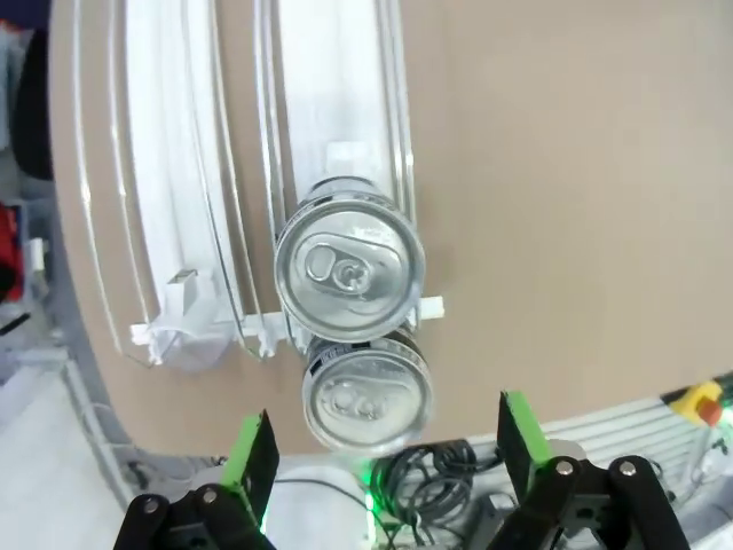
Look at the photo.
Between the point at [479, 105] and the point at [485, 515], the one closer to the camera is the point at [479, 105].
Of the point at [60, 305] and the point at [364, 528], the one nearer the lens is the point at [364, 528].
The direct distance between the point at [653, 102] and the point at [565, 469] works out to 34 cm.
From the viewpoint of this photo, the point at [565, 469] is 9 cm away.
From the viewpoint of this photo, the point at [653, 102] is 27 cm away.
